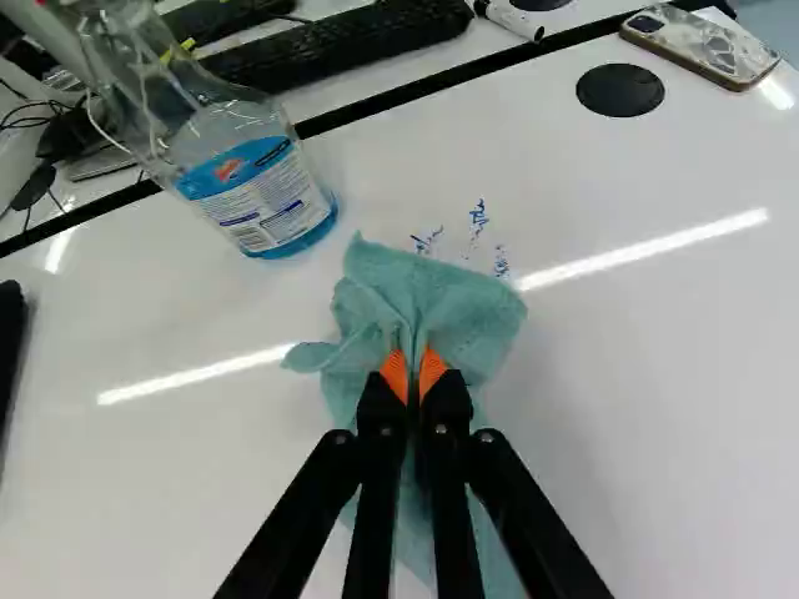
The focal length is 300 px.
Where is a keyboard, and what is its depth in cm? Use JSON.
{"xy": [338, 43], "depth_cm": 38.7}
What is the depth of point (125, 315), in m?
0.325
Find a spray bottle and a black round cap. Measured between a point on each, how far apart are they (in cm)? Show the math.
Spray bottle: at (264, 187), depth ≈ 24.3 cm
Black round cap: at (621, 91), depth ≈ 32.3 cm
Difference across the image ≈ 38.1 cm
Depth difference = 32.3 − 24.3 = 8.0 cm
Total distance = √(difference across the image² + depth difference²) = √(38.1² + 8.0²) = 38.9 cm
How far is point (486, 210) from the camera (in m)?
0.299
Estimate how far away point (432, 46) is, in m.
0.402
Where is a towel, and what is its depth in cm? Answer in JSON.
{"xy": [437, 301], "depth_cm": 15.8}
